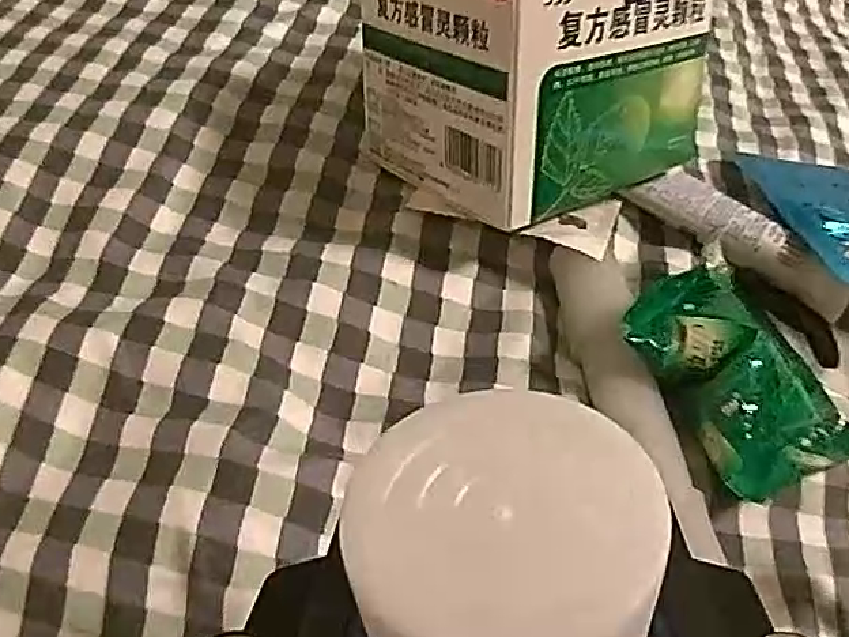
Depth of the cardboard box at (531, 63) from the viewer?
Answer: ~22.0 centimeters
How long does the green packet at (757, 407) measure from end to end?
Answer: ~7.0 centimeters
